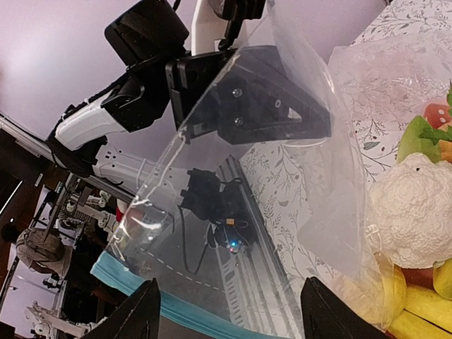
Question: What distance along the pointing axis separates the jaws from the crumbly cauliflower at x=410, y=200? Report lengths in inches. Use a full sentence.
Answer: Projected onto the approach axis, the distance from the fingertips to the crumbly cauliflower at x=410, y=200 comes to 2.6 in.

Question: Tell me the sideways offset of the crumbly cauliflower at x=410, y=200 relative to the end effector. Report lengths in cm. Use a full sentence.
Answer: I need to move sideways to line up with the crumbly cauliflower at x=410, y=200, and the move is 14.7 cm right.

